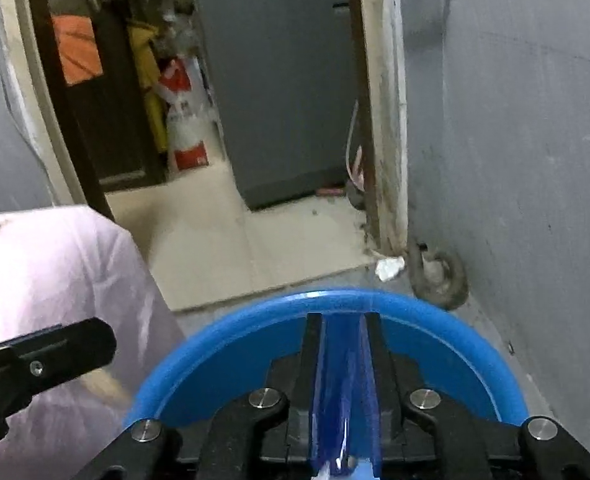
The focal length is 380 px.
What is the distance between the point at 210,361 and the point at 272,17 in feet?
3.022

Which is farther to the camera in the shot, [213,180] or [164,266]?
[213,180]

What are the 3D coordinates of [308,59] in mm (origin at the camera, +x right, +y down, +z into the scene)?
(30, -507, 992)

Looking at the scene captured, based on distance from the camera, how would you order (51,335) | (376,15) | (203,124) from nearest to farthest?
(51,335), (376,15), (203,124)

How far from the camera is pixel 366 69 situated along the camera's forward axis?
0.727m

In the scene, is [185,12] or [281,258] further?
[185,12]

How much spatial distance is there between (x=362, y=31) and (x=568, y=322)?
0.670m

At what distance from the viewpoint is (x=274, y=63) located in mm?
980

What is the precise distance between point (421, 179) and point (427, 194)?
0.143 ft

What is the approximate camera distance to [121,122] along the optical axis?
1.405 meters

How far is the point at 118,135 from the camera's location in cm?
143.7

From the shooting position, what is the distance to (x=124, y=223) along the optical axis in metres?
1.370

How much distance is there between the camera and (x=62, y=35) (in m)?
1.146

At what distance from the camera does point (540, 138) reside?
18.06 inches

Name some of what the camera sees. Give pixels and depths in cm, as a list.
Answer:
- blue basin [471,359]: 23.4 cm

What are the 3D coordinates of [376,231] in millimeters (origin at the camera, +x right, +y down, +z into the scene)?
(210, -20, 968)

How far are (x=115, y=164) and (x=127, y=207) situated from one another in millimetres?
216

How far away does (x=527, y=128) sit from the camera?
48.2 cm
